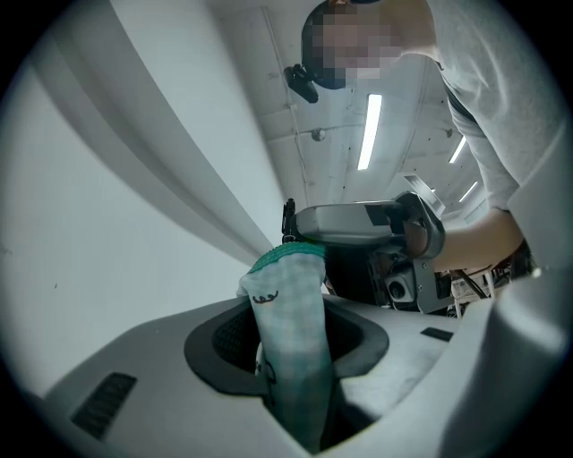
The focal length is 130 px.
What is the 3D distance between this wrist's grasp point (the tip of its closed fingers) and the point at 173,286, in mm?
429

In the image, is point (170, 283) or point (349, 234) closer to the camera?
point (349, 234)

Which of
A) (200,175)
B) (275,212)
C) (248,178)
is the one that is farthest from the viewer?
(275,212)

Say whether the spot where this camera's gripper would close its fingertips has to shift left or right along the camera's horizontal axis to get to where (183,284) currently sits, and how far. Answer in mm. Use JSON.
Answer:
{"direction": "left", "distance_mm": 343}

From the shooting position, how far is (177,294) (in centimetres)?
33.2

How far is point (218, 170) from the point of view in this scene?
0.43 metres

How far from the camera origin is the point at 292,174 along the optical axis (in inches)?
96.66

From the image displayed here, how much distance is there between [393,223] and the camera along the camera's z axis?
104 millimetres

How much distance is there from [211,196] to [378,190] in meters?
4.29

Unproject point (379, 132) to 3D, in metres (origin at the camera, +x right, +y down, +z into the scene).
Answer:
(1.781, -1.851, 1.960)

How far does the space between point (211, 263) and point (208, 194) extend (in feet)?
0.95

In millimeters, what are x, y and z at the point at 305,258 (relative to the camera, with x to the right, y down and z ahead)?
(14, 20, 91)

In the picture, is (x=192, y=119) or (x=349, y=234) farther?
(x=192, y=119)

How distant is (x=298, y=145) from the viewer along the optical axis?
1.83 meters

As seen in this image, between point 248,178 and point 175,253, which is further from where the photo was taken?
point 248,178

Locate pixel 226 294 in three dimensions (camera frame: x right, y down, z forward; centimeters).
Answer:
(-28.2, 31.4, 58.6)

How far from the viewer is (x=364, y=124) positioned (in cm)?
144.0

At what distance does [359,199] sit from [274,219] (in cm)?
344.4

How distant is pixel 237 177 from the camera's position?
593 millimetres

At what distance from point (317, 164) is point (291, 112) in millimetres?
1253

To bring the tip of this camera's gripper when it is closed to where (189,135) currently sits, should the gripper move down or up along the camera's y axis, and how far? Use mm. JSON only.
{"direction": "up", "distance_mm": 317}

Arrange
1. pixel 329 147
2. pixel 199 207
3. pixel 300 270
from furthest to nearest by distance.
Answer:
pixel 329 147
pixel 199 207
pixel 300 270

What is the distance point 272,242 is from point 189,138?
2.694 ft

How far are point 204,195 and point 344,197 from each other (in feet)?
12.22

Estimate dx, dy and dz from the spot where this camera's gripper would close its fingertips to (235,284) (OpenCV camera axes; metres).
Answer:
(-0.278, 0.243, 0.574)

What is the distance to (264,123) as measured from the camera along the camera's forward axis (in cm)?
155.0

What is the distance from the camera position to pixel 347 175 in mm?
2902
